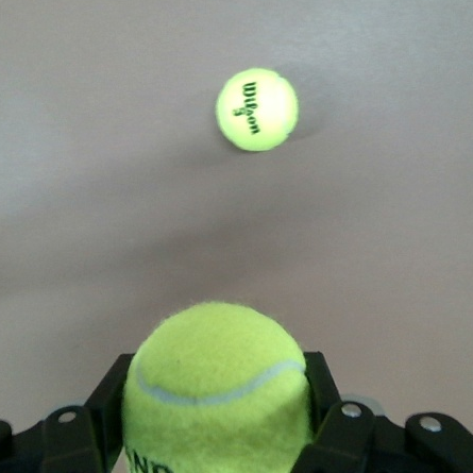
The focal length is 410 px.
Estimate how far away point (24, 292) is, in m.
0.45
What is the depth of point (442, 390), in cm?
45.3
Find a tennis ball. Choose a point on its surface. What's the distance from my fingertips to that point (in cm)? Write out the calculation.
Where the fingertips would meet: at (220, 369), depth ≈ 16.4 cm
Tennis ball: at (216, 393), depth ≈ 11.4 cm
Forward = object depth - fingertip depth = 11.4 - 16.4 = -5.0 cm
Right of the fingertips ≈ 0.2 cm
Down from the fingertips ≈ -1.1 cm
Distance = √(forward² + right² + down²) = √((-5.0)² + 0.2² + (-1.1)²) = 5.1 cm
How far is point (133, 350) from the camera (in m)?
0.47
